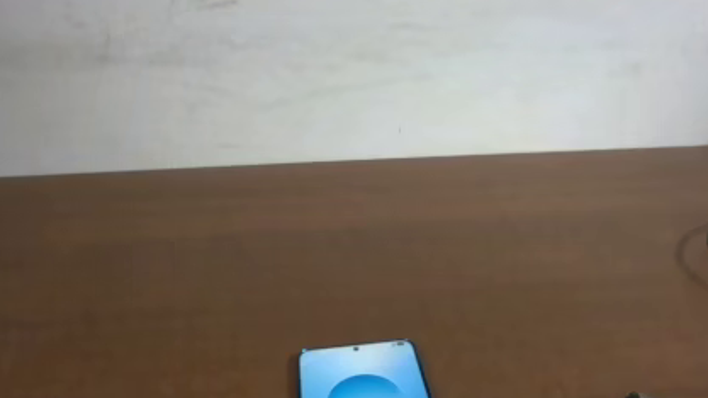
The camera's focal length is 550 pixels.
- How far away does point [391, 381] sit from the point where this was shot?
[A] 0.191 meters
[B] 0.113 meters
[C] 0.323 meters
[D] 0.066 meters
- C
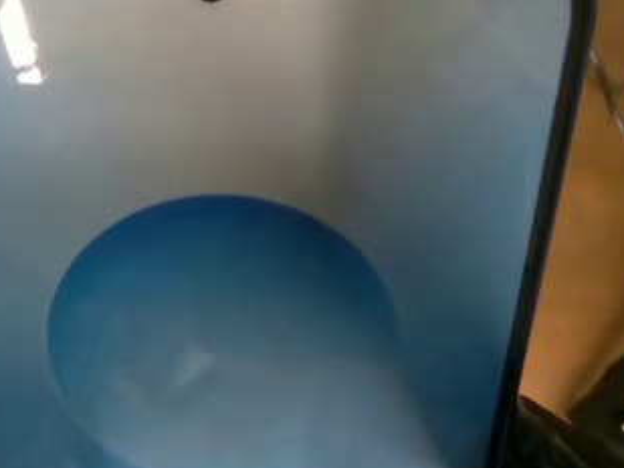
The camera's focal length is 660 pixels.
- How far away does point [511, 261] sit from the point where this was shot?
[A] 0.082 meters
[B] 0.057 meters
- A
